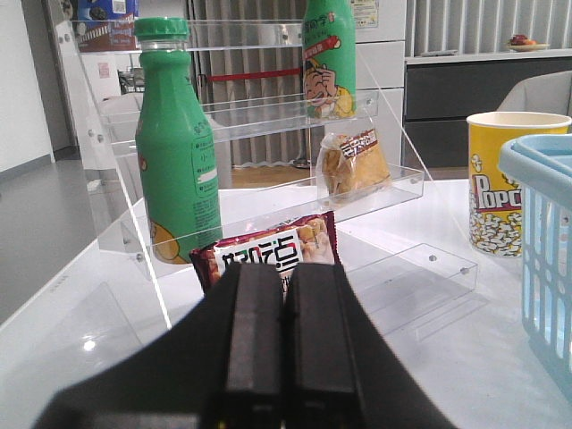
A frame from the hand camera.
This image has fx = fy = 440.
> Quick one: the spot at pixel 307,294 nearer the lens than the spot at pixel 196,205? Return a boolean.
true
> What's the straight distance from the spot at pixel 475,156 over to the spot at pixel 232,416, in centimetres?
56.6 centimetres or so.
> Can you tell me which is farther away, the spot at pixel 181,399 or the spot at pixel 475,156?
The spot at pixel 475,156.
> camera to the spot at pixel 232,416 longer than camera to the spot at pixel 458,340? Return a boolean.
false
> Checking: how far is the spot at pixel 371,361 from my camera right now, in centimetres?
Depth: 7.8 centimetres.
> Between the spot at pixel 196,205 and the spot at pixel 458,340, how far is it, in centimetres?
My estimate is 28.3 centimetres.
